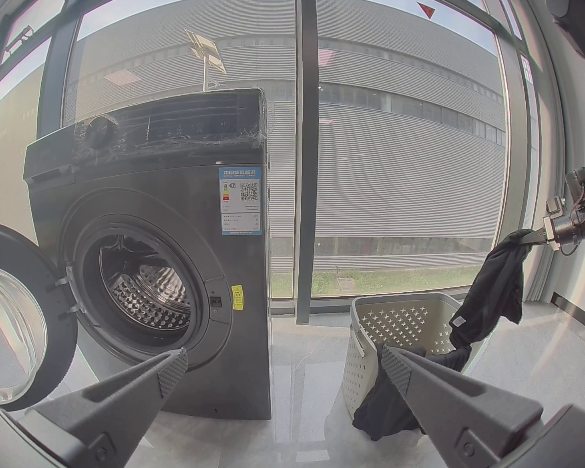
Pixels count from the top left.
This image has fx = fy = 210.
Find the difference in distance from the camera, pixel 286,122 versus the drum located at 145,296. Give it in inches. Reply in plain English.
Answer:
The offset in depth of pixel 286,122 relative to the drum located at 145,296 is 14.5 inches.
Pixel 437,298 and pixel 314,225: which of them is farther from the lens? Reply in plain English.
Answer:
Between pixel 437,298 and pixel 314,225, the more distant from the lens is pixel 314,225.
Hey, which is nearer the camera, pixel 415,152 or pixel 366,356? Reply in plain English.
Answer:
Out of pixel 415,152 and pixel 366,356, closest to the camera is pixel 366,356.
What's the camera depth reading for pixel 346,95 in inches? Reply in plain English.
Answer:
The distance between the camera and pixel 346,95 comes out to 34.1 inches.
Estimate how far from the lens pixel 411,77 is. Give it in inches. Reply in plain English.
Answer:
Pixel 411,77 is at a depth of 33.1 inches.
dist pixel 286,122 to the drum located at 145,296 in inches? Reply in plain English.
Answer:
The estimated distance from the drum located at 145,296 to pixel 286,122 is 34.9 inches.
For the log: distance between pixel 346,95 and pixel 314,225 in inches? Reply in plain English.
Answer:
The distance separating pixel 346,95 and pixel 314,225 is roughly 25.0 inches.
